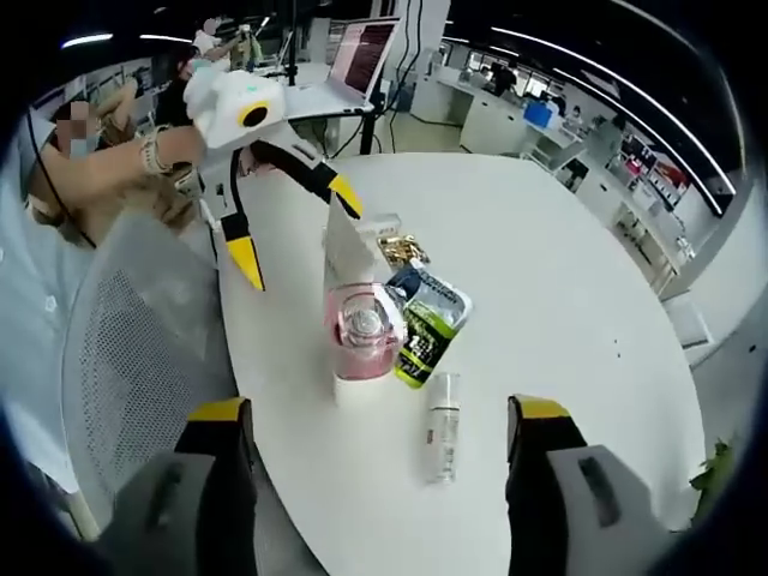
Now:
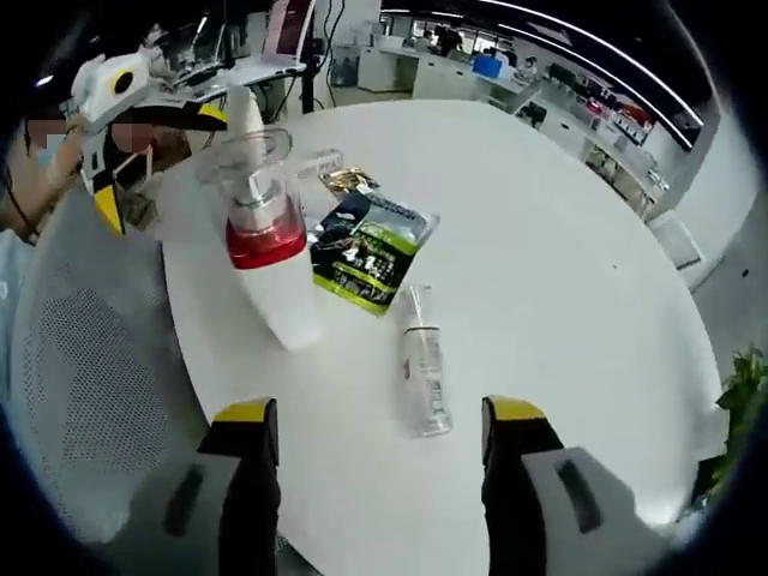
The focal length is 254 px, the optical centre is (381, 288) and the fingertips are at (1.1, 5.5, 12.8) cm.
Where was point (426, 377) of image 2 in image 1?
[444, 445]
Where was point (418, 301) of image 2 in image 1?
[448, 387]
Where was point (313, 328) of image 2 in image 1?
[362, 391]
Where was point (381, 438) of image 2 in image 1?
[401, 482]
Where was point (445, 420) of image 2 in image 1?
[451, 476]
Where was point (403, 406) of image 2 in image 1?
[423, 462]
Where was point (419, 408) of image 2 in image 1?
[434, 466]
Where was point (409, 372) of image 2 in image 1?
[432, 439]
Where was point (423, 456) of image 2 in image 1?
[430, 499]
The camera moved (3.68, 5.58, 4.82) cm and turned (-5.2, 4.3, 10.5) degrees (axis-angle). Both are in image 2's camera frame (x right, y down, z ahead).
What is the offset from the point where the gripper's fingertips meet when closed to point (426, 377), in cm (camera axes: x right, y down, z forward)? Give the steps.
Match in image 1: (444, 445)
Lens distortion: too large to triangulate
Estimated depth ~ 17.1 cm
Right of the camera ~ 3.2 cm
Down from the camera ~ 6.4 cm
Offset = (right, down, depth) - fingertips = (3.2, 6.4, 17.1) - (1.1, 5.5, 12.8) = (2.1, 0.9, 4.3) cm
If I closed now, would that point be between the fingertips? no
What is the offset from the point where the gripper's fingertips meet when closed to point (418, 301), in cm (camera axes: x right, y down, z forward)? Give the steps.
Match in image 1: (448, 387)
Lens distortion: too large to triangulate
Estimated depth ~ 21.2 cm
Right of the camera = (x - centre x) * depth / focal length = (418 - 381) * 21.2 / 254 = 3.1 cm
Down from the camera = (y - centre y) * depth / focal length = (301 - 288) * 21.2 / 254 = 1.1 cm
Offset = (right, down, depth) - fingertips = (3.1, 1.1, 21.2) - (1.1, 5.5, 12.8) = (2.0, -4.4, 8.4) cm
If I closed now, would that point be between the fingertips? no
